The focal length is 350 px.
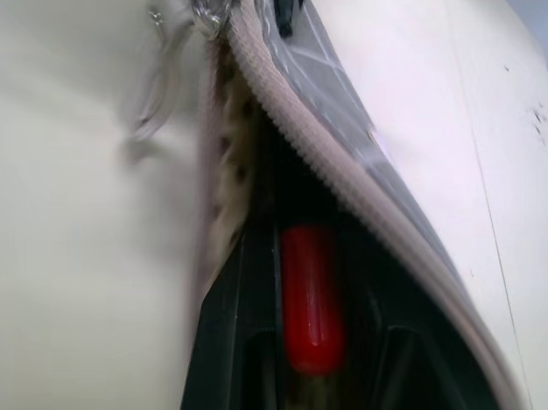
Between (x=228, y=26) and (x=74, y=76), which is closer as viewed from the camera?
(x=228, y=26)

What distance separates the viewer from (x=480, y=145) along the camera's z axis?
31.4 cm

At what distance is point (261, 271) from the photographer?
0.063 m

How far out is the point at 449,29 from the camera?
1.177 ft

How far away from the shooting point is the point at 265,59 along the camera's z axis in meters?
0.066

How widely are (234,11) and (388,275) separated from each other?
5.9 cm

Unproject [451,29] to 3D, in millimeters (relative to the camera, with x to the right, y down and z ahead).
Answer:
(187, -186, 363)

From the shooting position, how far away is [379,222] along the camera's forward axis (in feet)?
0.204

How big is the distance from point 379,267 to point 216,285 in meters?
0.030

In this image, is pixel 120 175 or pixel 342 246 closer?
pixel 342 246

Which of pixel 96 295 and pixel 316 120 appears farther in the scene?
pixel 96 295

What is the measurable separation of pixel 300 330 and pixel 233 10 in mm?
63

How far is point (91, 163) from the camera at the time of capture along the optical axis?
104 mm

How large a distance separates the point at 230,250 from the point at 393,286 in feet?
0.111

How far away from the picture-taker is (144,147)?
0.115m

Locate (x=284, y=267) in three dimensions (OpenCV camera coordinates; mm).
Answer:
(2, 13, 71)

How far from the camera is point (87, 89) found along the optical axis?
0.359 ft

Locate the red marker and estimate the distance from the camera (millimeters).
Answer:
(311, 295), 67 millimeters
